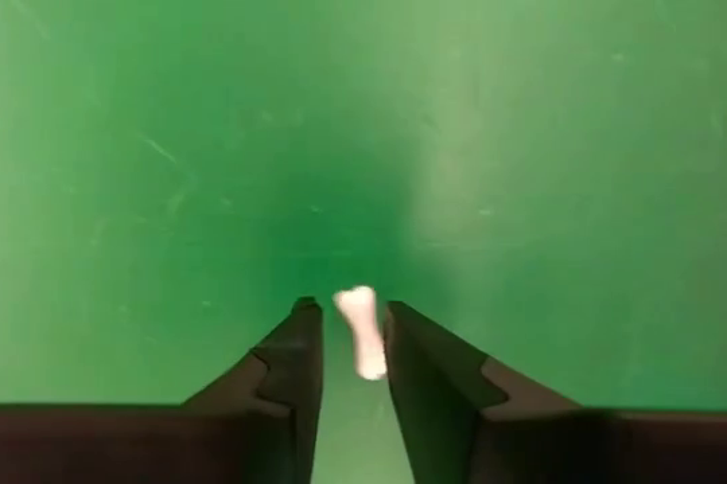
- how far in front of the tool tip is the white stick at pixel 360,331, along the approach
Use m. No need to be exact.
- 0.02 m
